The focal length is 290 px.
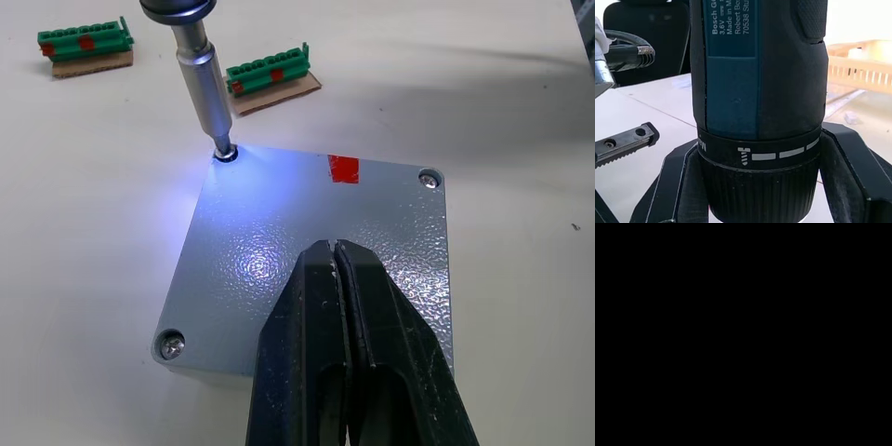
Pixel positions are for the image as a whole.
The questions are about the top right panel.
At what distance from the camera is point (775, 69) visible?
6.7cm

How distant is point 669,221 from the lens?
0.059 meters

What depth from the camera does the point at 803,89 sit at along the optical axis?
0.071m

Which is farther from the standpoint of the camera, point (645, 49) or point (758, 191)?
point (645, 49)

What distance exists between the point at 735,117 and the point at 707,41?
0.064ft

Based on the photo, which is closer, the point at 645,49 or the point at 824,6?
the point at 824,6

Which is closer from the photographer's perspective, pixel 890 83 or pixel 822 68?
pixel 822 68

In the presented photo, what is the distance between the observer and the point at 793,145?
7.5cm

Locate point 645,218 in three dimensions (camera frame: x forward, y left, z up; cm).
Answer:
(6.1, 2.1, -2.3)

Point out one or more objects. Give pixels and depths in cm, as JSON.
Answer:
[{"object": "electric screwdriver", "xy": [760, 60], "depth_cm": 6.7}]

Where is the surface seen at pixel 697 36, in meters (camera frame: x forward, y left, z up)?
(0.071, 0.011, 0.018)

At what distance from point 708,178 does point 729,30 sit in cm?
4.2

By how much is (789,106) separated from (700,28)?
28mm

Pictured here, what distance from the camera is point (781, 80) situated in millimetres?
68

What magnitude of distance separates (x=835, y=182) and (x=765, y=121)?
0.026 m

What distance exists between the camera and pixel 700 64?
7.3 centimetres

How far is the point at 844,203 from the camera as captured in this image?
7.0 cm

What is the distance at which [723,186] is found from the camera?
79mm
